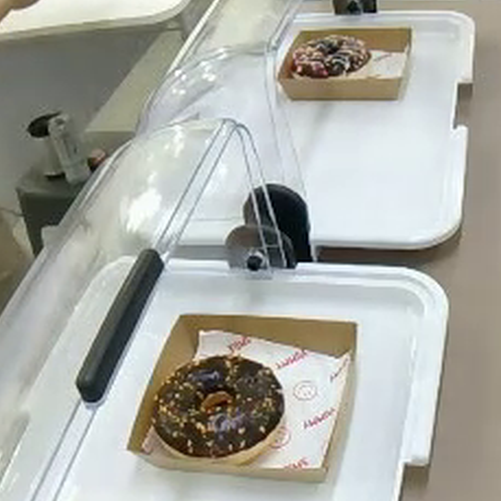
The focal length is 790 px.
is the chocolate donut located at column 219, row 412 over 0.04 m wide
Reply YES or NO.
YES

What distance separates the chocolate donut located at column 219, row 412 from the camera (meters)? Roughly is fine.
0.54 m

